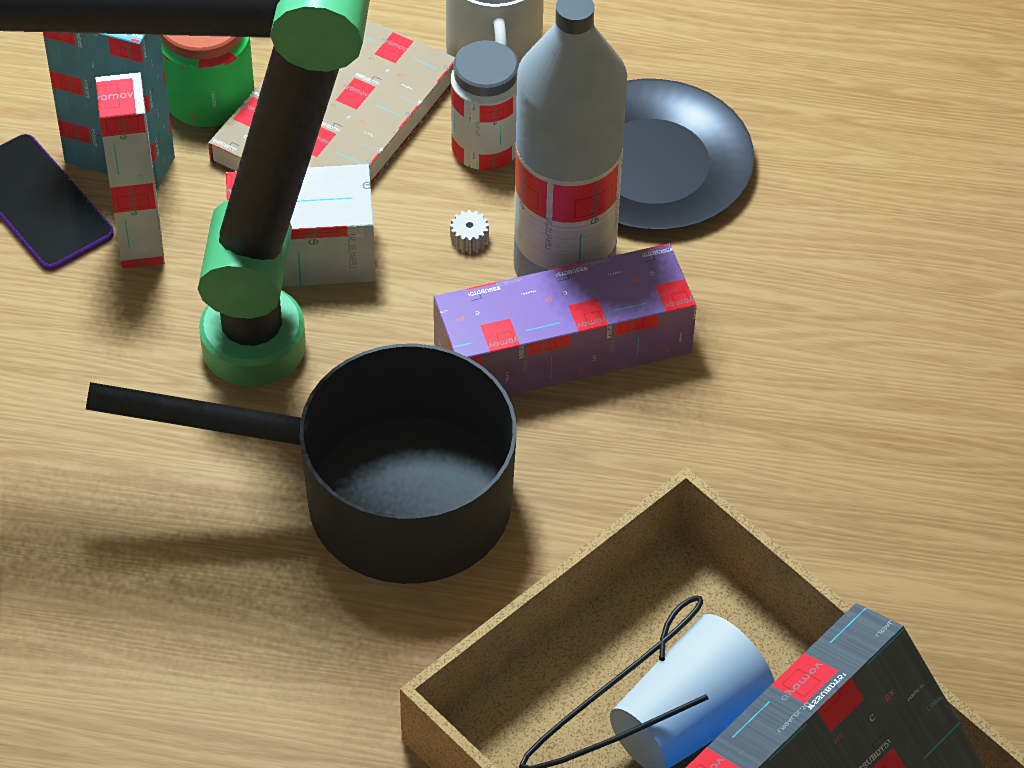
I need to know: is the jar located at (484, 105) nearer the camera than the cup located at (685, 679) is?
no
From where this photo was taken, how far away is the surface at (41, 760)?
It's roughly 2.17 m from the lens.
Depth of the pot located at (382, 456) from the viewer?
The pot located at (382, 456) sits about 2.33 m away.
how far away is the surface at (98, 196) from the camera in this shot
Roughly 2.51 m.
